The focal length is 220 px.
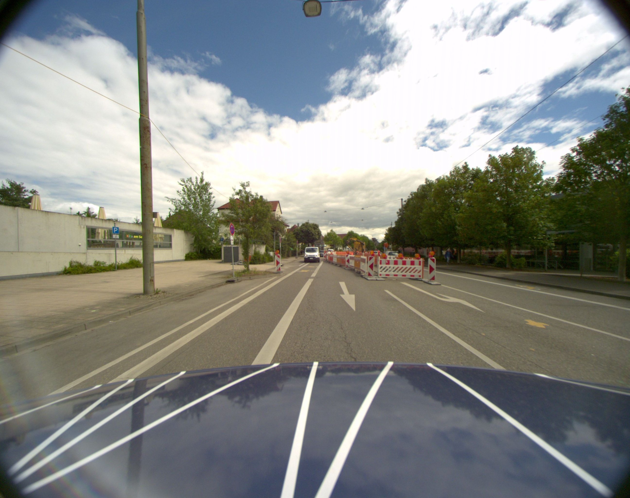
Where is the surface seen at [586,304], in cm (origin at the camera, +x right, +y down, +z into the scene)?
(893, 174, 731)

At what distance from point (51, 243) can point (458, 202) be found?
3196 centimetres

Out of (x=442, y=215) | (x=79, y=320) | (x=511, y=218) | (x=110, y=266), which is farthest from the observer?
(x=442, y=215)

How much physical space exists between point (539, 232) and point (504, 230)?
1982mm

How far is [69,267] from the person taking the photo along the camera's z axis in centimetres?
1167

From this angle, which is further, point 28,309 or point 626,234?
point 626,234

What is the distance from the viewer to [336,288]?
9.73 m

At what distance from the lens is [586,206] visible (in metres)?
10.5

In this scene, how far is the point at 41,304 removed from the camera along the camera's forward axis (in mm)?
6264

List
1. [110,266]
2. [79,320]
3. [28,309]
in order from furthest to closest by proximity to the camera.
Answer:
[110,266] > [28,309] > [79,320]

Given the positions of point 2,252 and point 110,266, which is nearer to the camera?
point 2,252

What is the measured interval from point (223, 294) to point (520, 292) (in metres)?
12.1

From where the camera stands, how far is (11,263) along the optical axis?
31.0 feet

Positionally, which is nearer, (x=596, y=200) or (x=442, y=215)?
(x=596, y=200)

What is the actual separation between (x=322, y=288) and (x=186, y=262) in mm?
20418

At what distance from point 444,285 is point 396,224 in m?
26.3

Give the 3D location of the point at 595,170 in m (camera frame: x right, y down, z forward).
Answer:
(14.34, -4.14, 11.35)

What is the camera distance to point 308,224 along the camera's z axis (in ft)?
152

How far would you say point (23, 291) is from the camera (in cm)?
779

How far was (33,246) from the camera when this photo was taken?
452 inches

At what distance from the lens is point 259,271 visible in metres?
15.4

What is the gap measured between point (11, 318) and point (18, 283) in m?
6.92

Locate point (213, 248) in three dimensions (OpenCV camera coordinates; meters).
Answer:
(-12.43, -0.32, 26.62)
